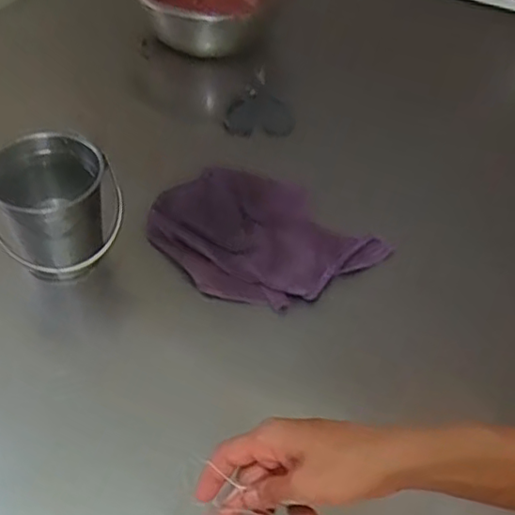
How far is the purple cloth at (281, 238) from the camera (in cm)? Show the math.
Opposite edges: (147, 221), (390, 252)
Real size: about 31.3 cm
Size in pixels = sqrt((390 - 147)^2 + (252 - 221)^2) = 245 px
Focal length: about 620 px
Depth = focal length * real size / size in pixels = 620 * 31.3 / 245 = 79.2 cm
